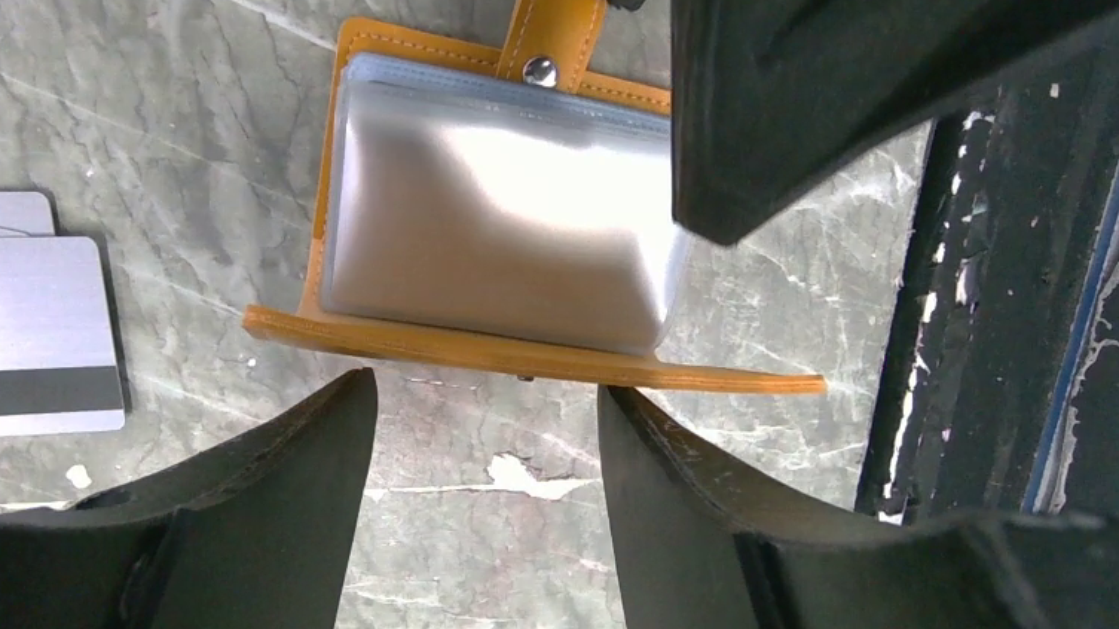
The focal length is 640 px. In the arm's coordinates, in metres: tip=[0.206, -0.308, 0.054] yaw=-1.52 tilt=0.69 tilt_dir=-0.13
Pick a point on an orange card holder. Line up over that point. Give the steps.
Orange card holder: pixel (558, 17)
Going straight down, the gripper lands at: (469, 339)
Offset right in the image ≈ 0.021 m
Offset up in the image ≈ 0.088 m
Image right, in the arm's axes = (cos(yaw), sin(yaw)) = (cos(-1.52), sin(-1.52)) = (0.051, -0.999)
Image up, in the arm's axes = (-sin(yaw), cos(yaw)) = (0.999, 0.051)
Move = offset right · image right + offset up · image up = 0.021 · (0.051, -0.999) + 0.088 · (0.999, 0.051) = (0.089, -0.016) m
Goal = tip + move = (0.206, -0.308) + (0.089, -0.016) = (0.295, -0.324) m
Distance to move = √(0.089² + (-0.016)²) = 0.090 m
Lined up before the move (within 0.02 m)? 0.090 ≥ 0.02, so no
